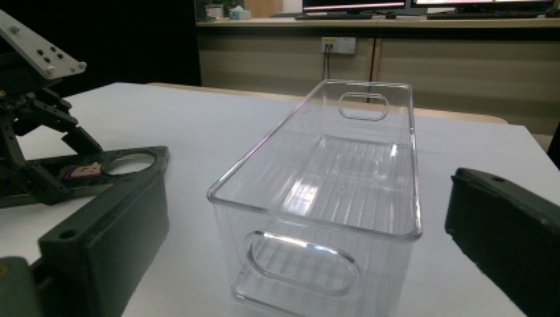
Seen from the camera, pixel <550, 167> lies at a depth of 29.5 cm.
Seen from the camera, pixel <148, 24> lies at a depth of 138.6 cm.
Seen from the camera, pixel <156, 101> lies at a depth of 54.1 cm.
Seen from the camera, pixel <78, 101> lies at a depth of 55.9 cm.
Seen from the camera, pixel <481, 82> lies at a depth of 133.2 cm.
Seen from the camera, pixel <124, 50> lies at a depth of 130.2 cm.
